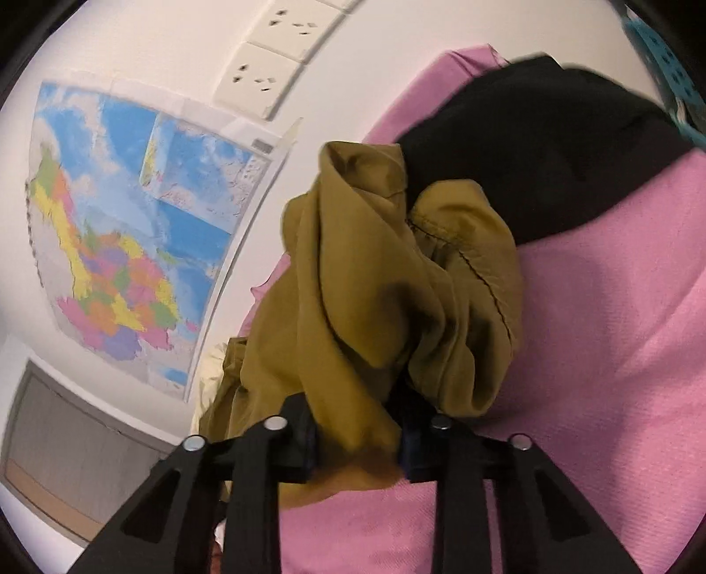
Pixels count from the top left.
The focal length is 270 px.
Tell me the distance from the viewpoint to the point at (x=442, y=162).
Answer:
I'd say 14.9 cm.
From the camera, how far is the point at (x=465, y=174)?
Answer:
Maybe 14.1 cm.
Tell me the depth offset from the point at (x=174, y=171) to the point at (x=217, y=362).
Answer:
About 20.8 cm further away.
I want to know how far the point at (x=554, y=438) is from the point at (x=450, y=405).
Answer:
About 6.1 cm apart.
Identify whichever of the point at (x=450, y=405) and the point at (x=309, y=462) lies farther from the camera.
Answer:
The point at (x=450, y=405) is deeper.
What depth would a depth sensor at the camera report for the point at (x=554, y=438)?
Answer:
I'd say 8.6 cm.
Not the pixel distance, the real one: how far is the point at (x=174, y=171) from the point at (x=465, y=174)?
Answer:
They're about 40.4 cm apart.
